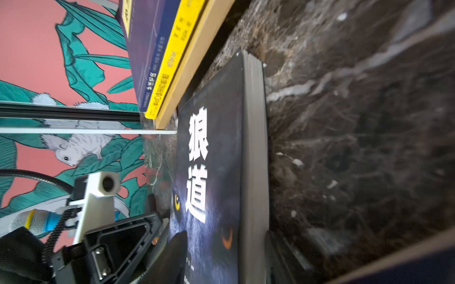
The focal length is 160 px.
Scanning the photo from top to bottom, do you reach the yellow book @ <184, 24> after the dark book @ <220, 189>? no
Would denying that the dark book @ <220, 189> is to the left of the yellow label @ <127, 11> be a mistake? no
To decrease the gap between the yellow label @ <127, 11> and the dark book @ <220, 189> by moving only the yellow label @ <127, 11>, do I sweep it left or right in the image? right
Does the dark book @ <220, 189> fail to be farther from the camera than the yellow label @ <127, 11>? yes
